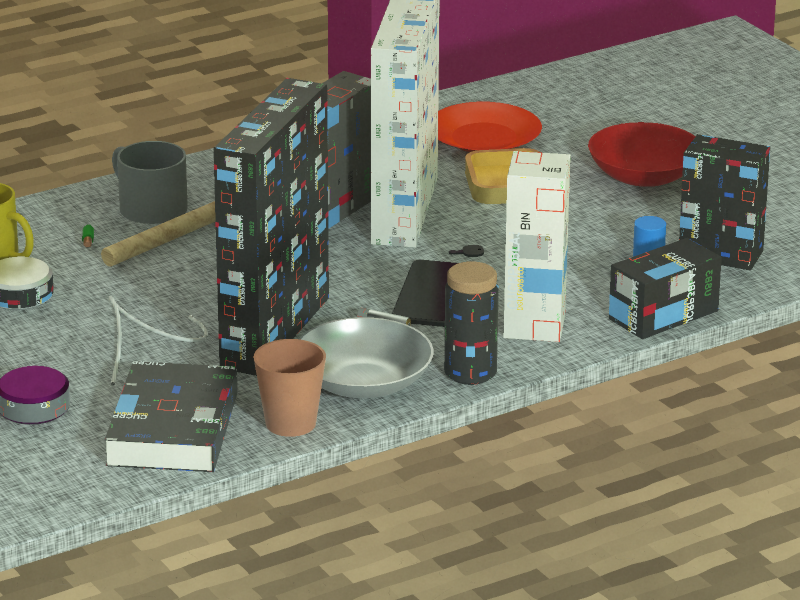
Input: Depth reading at the cylinder at column 648, row 234? Round it. Tell me briefly.
Output: 13 ft from the camera.
Input: How far into the scene is the key at column 469, row 251, counting from the camera? Round it. Answer in a sentence.
Output: That's 13 ft.
Input: How far from the camera would you say the jar at column 471, row 323 is? Round it. Answer in a sentence.
Output: That's 12 ft.
Input: What distance is there between the cylinder at column 648, row 234 and the surface at column 312, row 69? Round it. Tell me briefly.
Output: Close to 8 ft.
